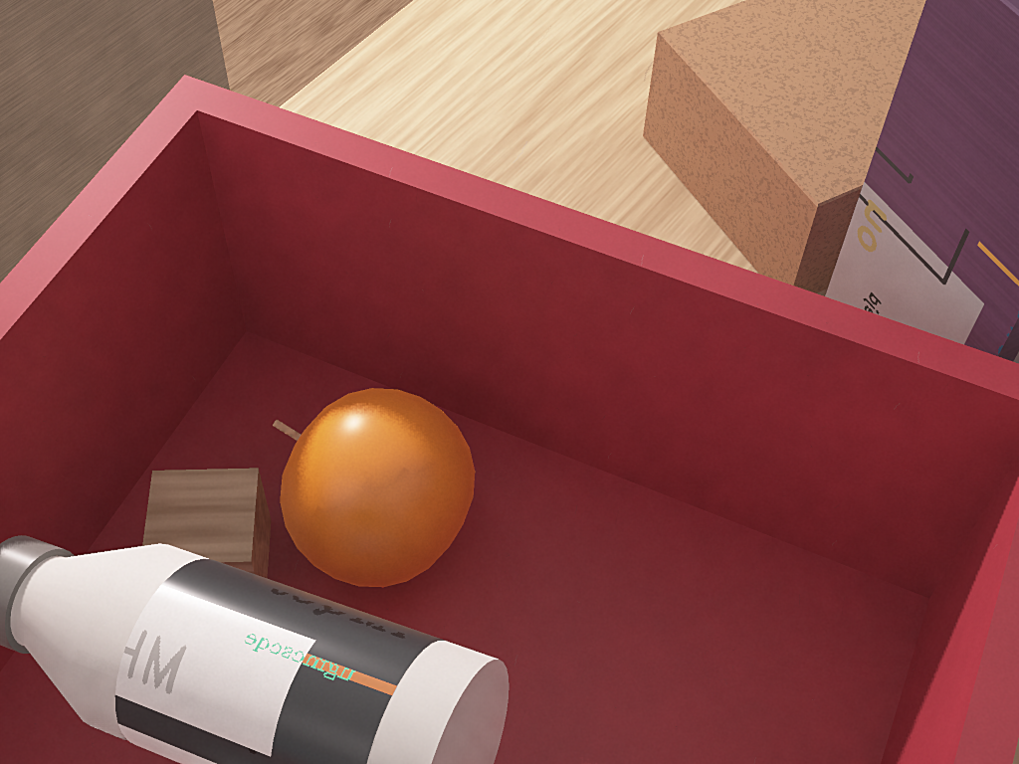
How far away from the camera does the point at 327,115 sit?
604mm

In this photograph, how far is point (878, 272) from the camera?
0.431 metres

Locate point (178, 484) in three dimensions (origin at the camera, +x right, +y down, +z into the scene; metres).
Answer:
(-0.110, 0.034, 0.446)

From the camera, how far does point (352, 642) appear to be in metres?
0.324

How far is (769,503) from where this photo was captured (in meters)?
0.465

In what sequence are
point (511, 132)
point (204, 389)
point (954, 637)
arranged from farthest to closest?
point (511, 132) > point (204, 389) > point (954, 637)

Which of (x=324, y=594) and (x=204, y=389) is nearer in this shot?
(x=324, y=594)

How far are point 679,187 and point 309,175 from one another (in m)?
0.204

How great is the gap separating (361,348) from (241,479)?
7.8 cm

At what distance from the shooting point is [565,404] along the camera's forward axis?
0.472 metres

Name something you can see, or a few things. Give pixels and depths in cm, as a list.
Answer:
- bottle [242, 663]: 32.2 cm

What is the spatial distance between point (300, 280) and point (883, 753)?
0.843ft

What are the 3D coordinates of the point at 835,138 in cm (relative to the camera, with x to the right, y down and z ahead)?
(12.6, -9.4, 51.7)

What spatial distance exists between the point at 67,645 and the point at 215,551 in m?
0.096

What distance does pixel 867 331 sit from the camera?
386 millimetres

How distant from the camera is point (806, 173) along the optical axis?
1.658ft

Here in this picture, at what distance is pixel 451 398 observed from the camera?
1.644 feet

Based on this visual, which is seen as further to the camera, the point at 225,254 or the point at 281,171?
the point at 225,254
